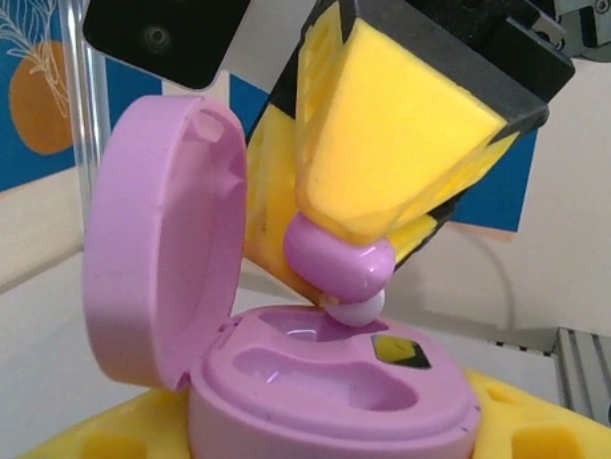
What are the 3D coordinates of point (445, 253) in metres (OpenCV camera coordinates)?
(0.193, 0.033, 0.716)

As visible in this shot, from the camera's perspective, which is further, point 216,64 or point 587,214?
point 587,214

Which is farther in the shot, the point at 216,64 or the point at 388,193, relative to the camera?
the point at 216,64

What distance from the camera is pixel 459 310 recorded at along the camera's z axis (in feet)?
2.421

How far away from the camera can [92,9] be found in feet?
0.482

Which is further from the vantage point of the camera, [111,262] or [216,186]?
[216,186]

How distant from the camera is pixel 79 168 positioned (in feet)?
2.758

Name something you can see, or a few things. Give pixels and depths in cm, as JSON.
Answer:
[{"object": "moulded socket", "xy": [325, 381], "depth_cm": 7.9}, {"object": "lilac charging case", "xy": [326, 425], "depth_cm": 6.5}, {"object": "lid", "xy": [153, 252], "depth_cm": 7.0}]

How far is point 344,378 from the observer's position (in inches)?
3.13

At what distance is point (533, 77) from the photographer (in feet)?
0.444

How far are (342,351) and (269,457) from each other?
0.023 meters

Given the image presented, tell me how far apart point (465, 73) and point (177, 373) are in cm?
7.7

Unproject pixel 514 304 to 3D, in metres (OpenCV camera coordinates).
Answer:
(0.286, 0.102, 0.707)

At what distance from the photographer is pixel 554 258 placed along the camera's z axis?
0.668 metres

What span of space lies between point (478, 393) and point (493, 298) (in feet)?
2.219

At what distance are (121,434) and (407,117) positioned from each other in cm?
6.8

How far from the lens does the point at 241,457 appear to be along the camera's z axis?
0.222 feet

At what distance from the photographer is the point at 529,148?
2.067 ft
